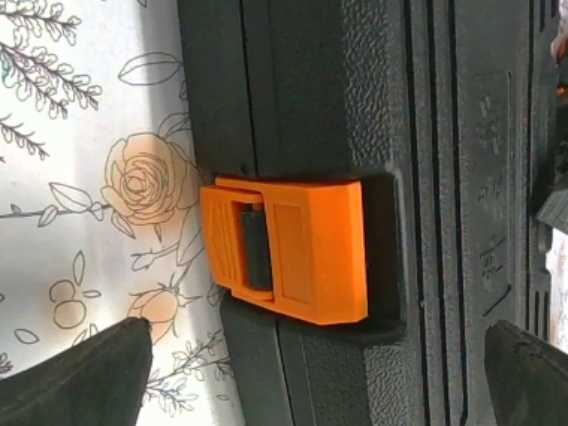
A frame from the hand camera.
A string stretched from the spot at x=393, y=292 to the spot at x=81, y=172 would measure 8.6 cm.
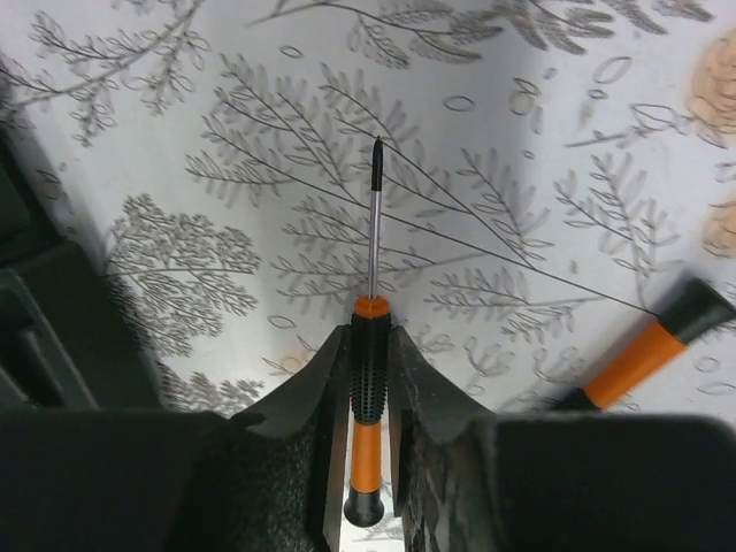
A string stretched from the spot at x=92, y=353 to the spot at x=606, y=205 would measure 16.0 cm.
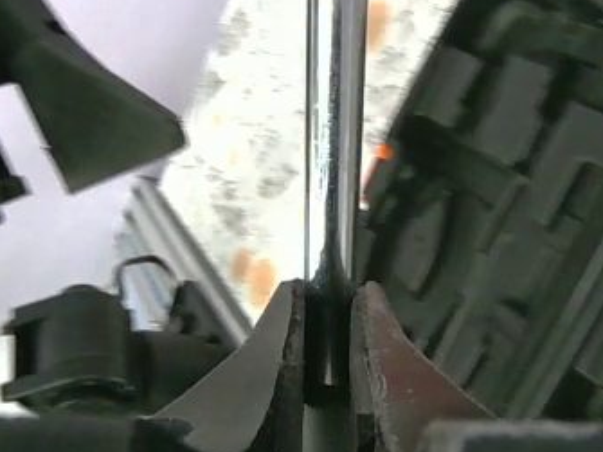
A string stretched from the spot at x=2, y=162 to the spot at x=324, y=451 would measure 21.3 cm.
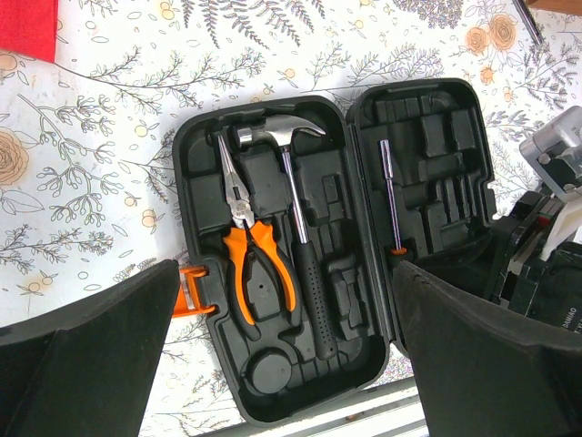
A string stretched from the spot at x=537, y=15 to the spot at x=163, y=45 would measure 42.6 cm.
